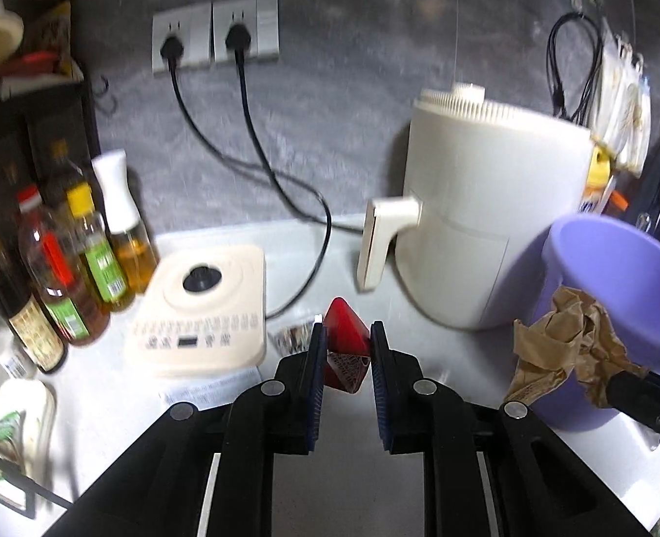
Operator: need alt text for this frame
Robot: A black two-finger gripper holds a small red wrapper over a white kitchen counter with bottles and appliances.
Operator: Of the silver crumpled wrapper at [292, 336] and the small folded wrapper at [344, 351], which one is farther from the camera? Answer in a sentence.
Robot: Between the small folded wrapper at [344, 351] and the silver crumpled wrapper at [292, 336], the object deeper in the scene is the silver crumpled wrapper.
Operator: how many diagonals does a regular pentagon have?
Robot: A regular pentagon has five diagonals.
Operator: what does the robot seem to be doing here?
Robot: clearing trash off the counter
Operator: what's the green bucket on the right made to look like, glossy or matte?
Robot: it's purple, not green, and fairly smooth
